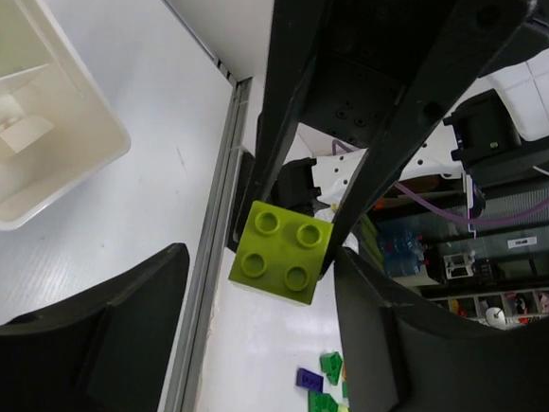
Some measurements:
(1) Estimate depth: the spot at (464,82).
(A) 13 cm
(B) 20 cm
Solution: (A)
(2) Let me know the depth of the spot at (523,277).
(A) 926 cm
(B) 1970 cm
(C) 436 cm
Solution: (C)
(3) I'd like the distance from the camera to the spot at (287,98).
(A) 15 cm
(B) 7 cm
Solution: (A)
